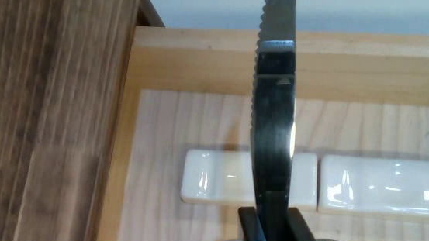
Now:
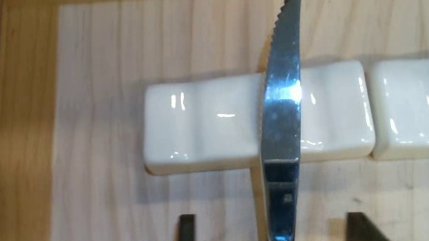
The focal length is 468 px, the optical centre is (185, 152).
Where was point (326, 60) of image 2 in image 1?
[299, 146]
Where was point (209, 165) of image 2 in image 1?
[218, 202]
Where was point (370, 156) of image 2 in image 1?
[316, 210]
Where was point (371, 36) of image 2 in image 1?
[329, 136]
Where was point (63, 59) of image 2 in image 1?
[139, 123]
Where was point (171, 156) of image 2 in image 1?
[197, 194]
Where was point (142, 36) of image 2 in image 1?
[189, 115]
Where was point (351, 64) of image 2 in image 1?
[310, 155]
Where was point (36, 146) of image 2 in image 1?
[116, 175]
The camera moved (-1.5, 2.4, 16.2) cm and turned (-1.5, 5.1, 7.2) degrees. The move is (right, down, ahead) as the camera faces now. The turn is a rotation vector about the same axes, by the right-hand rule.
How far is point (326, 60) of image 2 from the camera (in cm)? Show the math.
Same point in image 1: (299, 146)
Lens distortion: small
With the camera's turn undone = (299, 146) rotated by (1.5, -5.1, -7.2) degrees = (254, 123)
Shift in x = 254 − 326 = -72 px
Pixels from centre = 254 − 185 = 69 px
Depth = (focal length × move right − pixels from centre × move ahead) / shift = (468 × (-1.5) − 69 × 16.2) / (-72) = (-702 − 1117.8) / (-72) = -1819.8 / (-72) = 25.3 cm
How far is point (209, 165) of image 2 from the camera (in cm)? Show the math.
Same point in image 1: (218, 202)
Lens distortion: small
With the camera's turn undone = (218, 202) rotated by (1.5, -5.1, -7.2) degrees = (182, 188)
Shift in x = 182 − 209 = -27 px
Pixels from centre = 182 − 185 = -3 px
Depth = (focal length × move right − pixels from centre × move ahead) / shift = (468 × (-1.5) − (-3) × 16.2) / (-27) = (-702 − (-48.6)) / (-27) = -653.4 / (-27) = 24.2 cm
